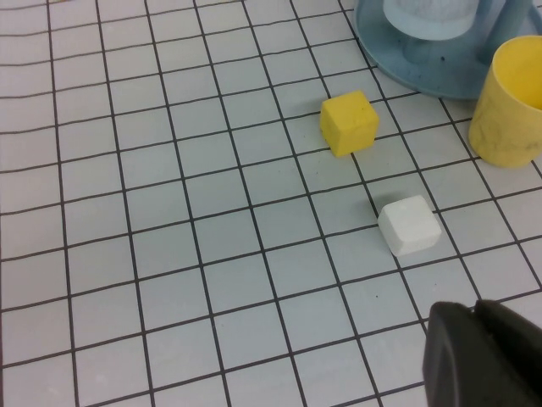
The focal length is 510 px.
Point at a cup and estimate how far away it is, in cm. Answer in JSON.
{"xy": [505, 131], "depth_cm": 42.7}
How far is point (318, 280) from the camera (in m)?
0.412
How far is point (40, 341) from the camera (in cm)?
38.1
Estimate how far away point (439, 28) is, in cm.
44.3
